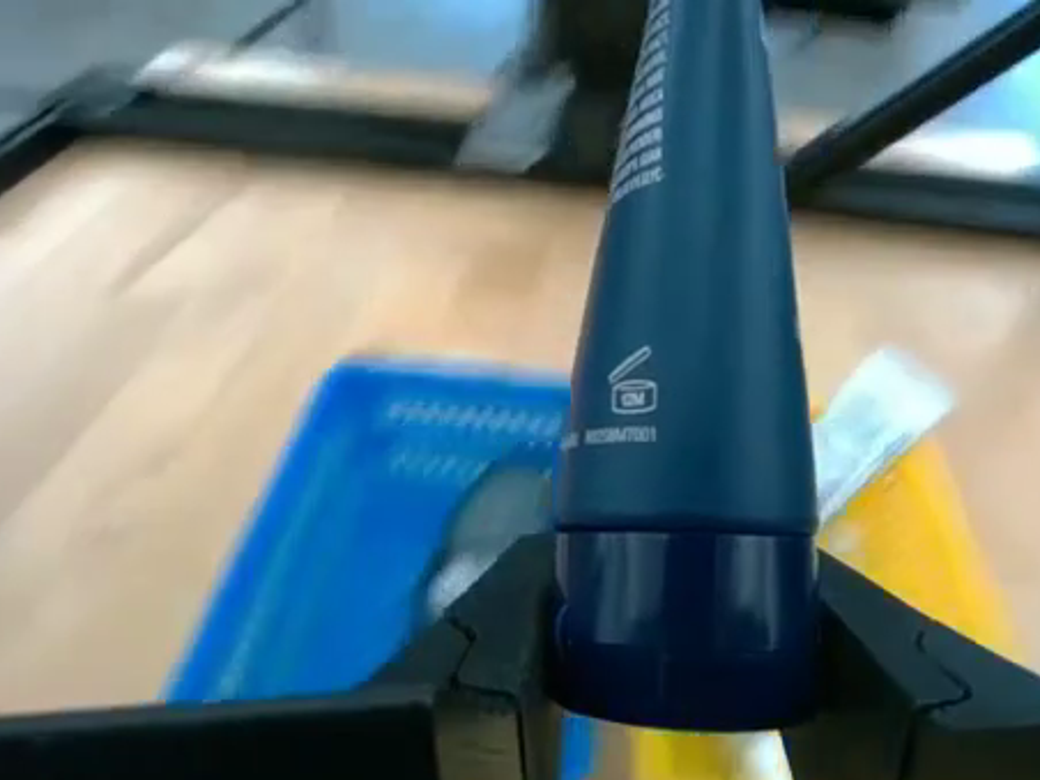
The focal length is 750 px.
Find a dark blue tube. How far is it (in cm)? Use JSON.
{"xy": [684, 502], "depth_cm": 7.7}
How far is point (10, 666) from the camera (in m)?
0.253
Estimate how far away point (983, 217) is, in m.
0.505
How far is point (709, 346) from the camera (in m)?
0.084
